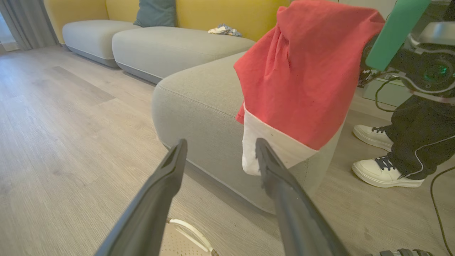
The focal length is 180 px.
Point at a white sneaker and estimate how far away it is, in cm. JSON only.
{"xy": [371, 135], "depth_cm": 88.6}
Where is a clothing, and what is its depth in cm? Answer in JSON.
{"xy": [297, 69], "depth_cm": 19.7}
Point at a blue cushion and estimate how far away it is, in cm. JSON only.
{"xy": [157, 10], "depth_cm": 159.1}
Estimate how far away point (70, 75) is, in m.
1.509
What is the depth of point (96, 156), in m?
0.740
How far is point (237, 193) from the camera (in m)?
0.513
